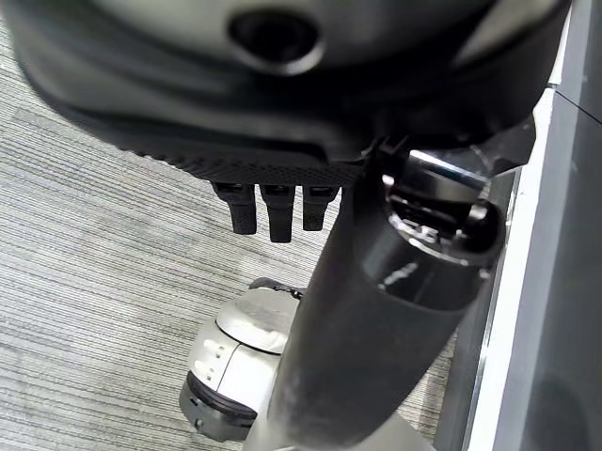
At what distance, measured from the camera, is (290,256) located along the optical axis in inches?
23.35

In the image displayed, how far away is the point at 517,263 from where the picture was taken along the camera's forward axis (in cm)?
53.6

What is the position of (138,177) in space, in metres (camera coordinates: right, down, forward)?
(-0.327, -0.111, 0.532)

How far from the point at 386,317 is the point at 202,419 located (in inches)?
8.88

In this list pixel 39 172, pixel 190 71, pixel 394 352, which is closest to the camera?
pixel 190 71

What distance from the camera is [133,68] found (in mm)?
51

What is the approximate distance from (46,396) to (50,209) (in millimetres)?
318

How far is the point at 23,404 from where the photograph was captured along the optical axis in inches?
18.37

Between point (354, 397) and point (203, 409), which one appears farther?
point (203, 409)

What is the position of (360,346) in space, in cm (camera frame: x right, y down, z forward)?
(1.5, 3.5, 9.0)

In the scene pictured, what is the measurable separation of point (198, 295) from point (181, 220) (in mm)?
148

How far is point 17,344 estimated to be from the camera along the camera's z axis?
471mm

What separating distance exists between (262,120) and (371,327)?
0.06 metres

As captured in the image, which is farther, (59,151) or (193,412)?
(59,151)

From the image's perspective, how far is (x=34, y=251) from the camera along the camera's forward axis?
485mm

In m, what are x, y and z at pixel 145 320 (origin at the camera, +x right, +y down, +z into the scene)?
(-0.309, 0.154, 0.521)

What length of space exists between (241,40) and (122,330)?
0.60 m

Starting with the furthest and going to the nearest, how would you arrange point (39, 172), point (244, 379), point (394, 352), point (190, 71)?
1. point (39, 172)
2. point (244, 379)
3. point (394, 352)
4. point (190, 71)

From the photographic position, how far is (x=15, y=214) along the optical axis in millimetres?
480

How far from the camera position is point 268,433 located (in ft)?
0.53

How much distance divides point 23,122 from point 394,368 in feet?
2.33

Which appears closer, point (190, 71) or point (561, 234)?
point (190, 71)

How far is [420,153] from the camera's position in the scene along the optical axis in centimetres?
7.1
